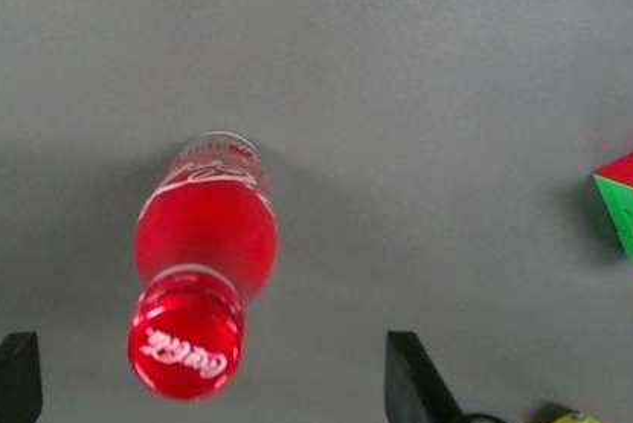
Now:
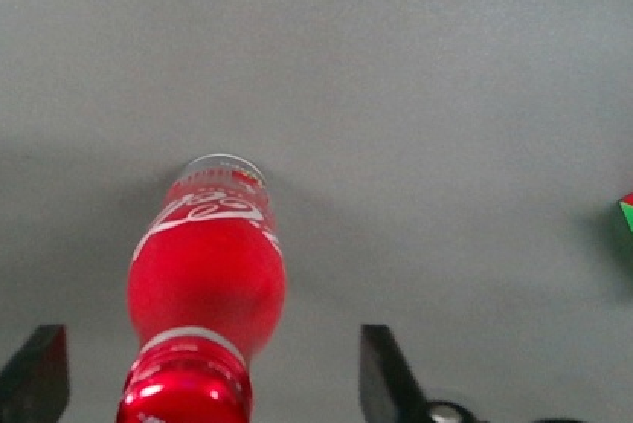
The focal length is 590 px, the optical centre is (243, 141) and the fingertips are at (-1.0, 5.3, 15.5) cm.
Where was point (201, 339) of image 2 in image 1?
[200, 273]
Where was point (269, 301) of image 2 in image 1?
[262, 251]
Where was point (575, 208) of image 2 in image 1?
[551, 180]
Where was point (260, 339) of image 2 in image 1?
[253, 281]
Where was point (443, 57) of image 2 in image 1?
[426, 39]
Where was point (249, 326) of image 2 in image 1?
[243, 267]
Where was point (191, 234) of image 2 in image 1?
[191, 193]
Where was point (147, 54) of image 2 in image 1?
[149, 38]
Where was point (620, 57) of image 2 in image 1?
[591, 38]
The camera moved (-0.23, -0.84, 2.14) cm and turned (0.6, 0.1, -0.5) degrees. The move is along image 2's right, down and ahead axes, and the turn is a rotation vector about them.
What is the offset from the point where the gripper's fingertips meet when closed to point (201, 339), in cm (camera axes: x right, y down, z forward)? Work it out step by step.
In image 1: (200, 273)
Lens distortion: small
Corrected for the turn = (200, 273) rotated by (-0.6, -0.1, 0.5) degrees = (198, 279)
Shift in y = 279 - 339 = -60 px
Pixels from centre = 279 - 141 = 138 px
Depth = (focal length × move down - pixels from centre × move ahead) / shift = (590 × (-0.84) - 138 × 2.14) / (-60) = (-495.6 - 295.32) / (-60) = -790.92 / (-60) = 13.2 cm
Right of the camera = (x - centre x) × depth / focal length = (201 - 243) × 13.2 / 590 = -0.9 cm
Down from the camera = (y - centre y) × depth / focal length = (339 - 141) × 13.2 / 590 = 4.4 cm
Offset = (right, down, depth) - fingertips = (-0.9, 4.4, 13.2) - (-1.0, 5.3, 15.5) = (0.1, -0.9, -2.3) cm
Between the fingers? maybe
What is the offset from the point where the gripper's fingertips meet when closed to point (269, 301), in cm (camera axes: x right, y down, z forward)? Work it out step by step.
In image 1: (262, 251)
Lens distortion: small
Corrected for the turn = (262, 251) rotated by (-0.6, -0.1, 0.5) degrees = (260, 258)
Shift in y = 258 - 301 = -43 px
Pixels from centre = 258 - 141 = 117 px
Depth = (focal length × move down - pixels from centre × move ahead) / shift = (590 × (-0.84) - 117 × 2.14) / (-43) = (-495.6 - 250.38) / (-43) = -745.98 / (-43) = 17.3 cm
Right of the camera = (x - centre x) × depth / focal length = (269 - 243) × 17.3 / 590 = 0.8 cm
Down from the camera = (y - centre y) × depth / focal length = (301 - 141) × 17.3 / 590 = 4.7 cm
Offset = (right, down, depth) - fingertips = (0.8, 4.7, 17.3) - (-1.0, 5.3, 15.5) = (1.8, -0.6, 1.8) cm
Between the fingers? no
